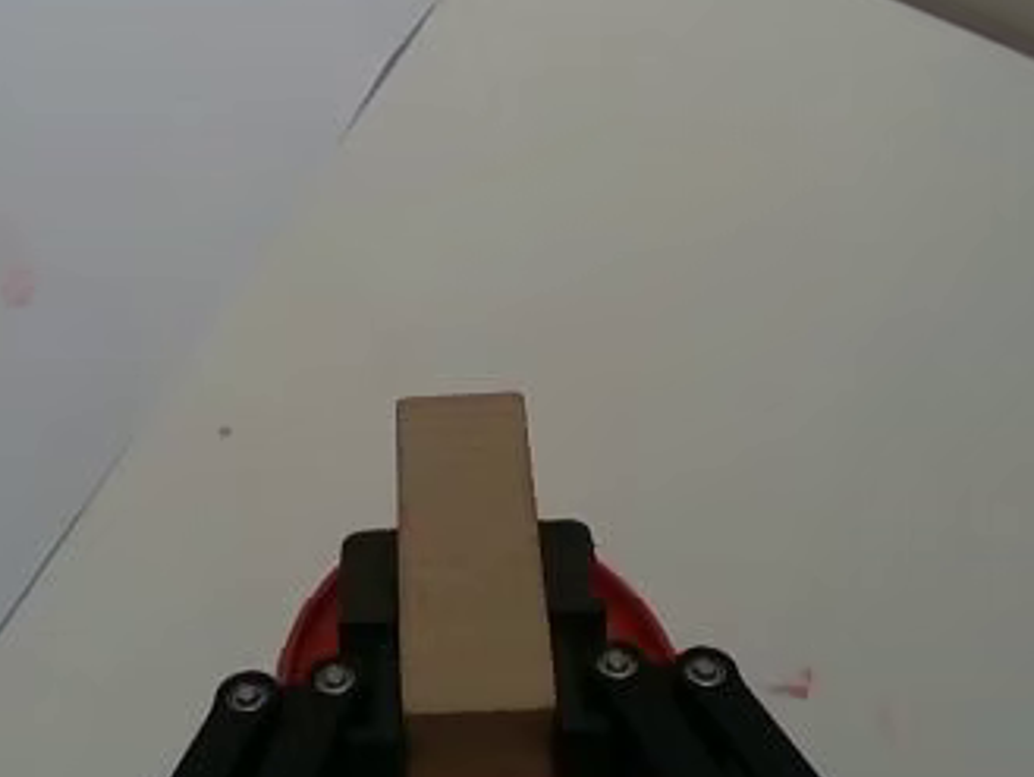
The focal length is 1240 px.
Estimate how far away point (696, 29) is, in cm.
32.0
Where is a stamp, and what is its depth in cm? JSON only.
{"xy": [469, 577], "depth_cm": 15.1}
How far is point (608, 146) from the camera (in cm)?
28.4
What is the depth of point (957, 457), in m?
0.249
